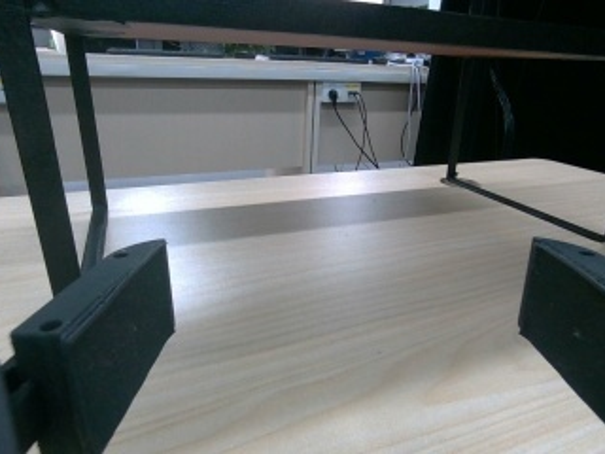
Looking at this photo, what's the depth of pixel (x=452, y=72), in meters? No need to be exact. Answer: 1.35m
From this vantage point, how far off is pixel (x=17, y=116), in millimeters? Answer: 163mm
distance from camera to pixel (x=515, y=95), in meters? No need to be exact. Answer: 1.22m
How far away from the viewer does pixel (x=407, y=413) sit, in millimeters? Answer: 176mm
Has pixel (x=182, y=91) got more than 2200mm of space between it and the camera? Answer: no
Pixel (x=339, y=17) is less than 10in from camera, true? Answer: yes
